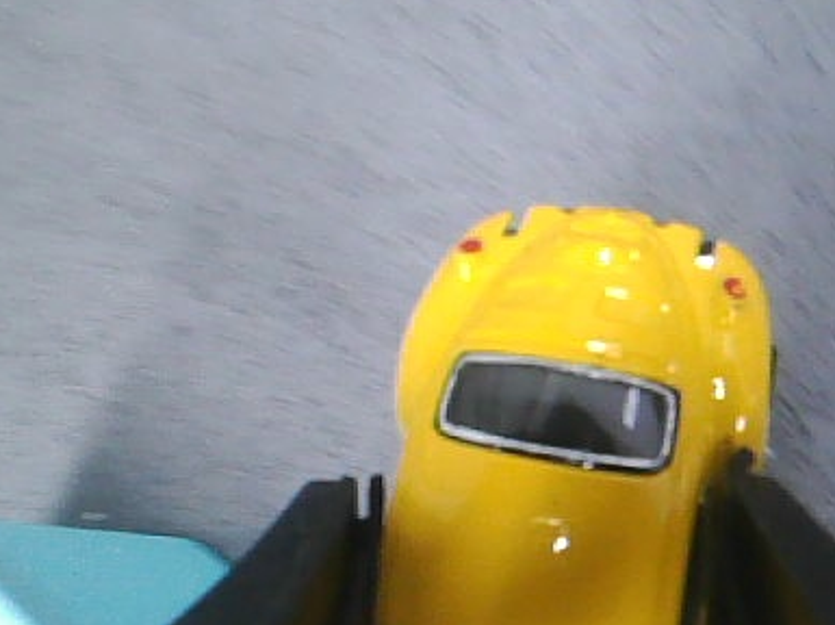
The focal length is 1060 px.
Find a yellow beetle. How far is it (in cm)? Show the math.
Location: (582, 385)
Opposite edges: (389, 529), (689, 563)
Apparent size = √((689 − 389)² + (563 − 529)²) = 302 px
Real size ≈ 3.3 cm
Depth = focal length × real size ÷ apparent size = 1060 × 3.3 ÷ 302 = 11.6 cm
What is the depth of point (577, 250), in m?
0.124
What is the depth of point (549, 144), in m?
0.303
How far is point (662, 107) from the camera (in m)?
0.291
